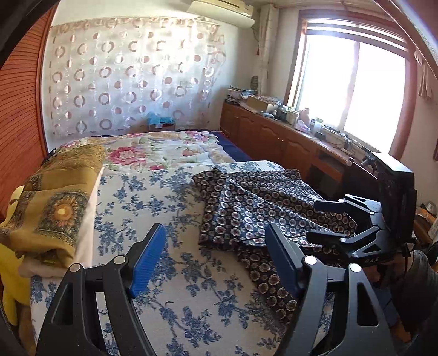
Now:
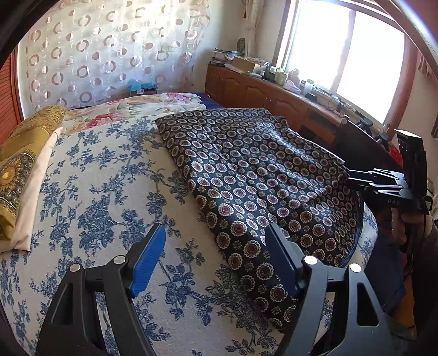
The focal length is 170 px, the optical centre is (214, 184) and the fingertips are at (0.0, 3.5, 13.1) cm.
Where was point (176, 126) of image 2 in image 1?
[210, 187]
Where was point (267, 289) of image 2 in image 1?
[284, 303]
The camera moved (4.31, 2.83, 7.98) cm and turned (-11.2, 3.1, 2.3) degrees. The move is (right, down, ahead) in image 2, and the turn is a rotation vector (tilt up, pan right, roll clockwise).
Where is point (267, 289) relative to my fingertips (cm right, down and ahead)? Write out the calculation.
Same point in image 1: (284, 303)
Lens distortion: too large to triangulate
Depth by eye ≈ 11.7 cm
Right of the camera ≈ 4.4 cm
Down from the camera ≈ 8.7 cm
Offset = (right, down, depth) - fingertips = (4.4, 8.7, 11.7) - (0.0, 3.5, 13.1) = (4.4, 5.2, -1.4) cm
If I closed now, would that point be between the fingertips? no
